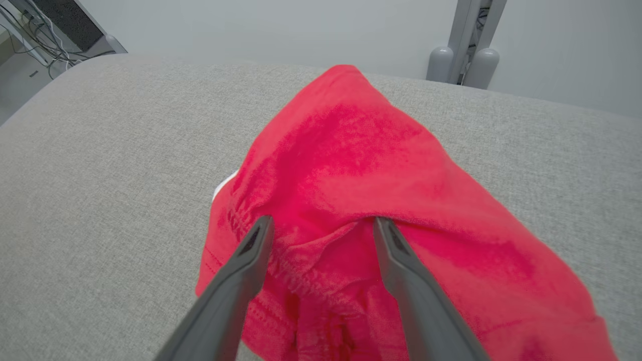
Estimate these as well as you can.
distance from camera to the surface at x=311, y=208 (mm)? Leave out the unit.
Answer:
117
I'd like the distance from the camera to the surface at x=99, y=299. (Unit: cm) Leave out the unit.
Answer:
16.3
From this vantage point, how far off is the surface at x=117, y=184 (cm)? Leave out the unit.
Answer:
21.6
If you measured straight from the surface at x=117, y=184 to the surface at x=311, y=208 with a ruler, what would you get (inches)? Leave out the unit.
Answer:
7.9
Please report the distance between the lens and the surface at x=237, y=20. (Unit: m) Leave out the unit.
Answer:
0.539
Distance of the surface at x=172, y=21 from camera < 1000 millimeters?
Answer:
yes
